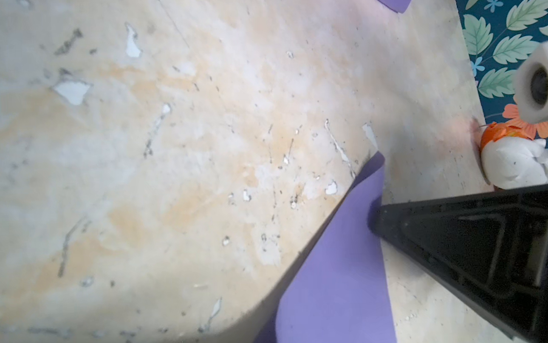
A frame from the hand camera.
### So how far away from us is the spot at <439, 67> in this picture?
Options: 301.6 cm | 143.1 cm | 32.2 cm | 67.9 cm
32.2 cm

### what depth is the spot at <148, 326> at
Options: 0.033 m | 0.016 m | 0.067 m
0.067 m

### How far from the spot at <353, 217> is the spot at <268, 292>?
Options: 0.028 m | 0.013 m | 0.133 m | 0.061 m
0.061 m

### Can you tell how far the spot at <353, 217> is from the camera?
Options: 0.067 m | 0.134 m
0.134 m

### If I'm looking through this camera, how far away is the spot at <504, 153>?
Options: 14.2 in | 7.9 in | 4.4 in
14.2 in

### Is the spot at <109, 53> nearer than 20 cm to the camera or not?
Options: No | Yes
Yes

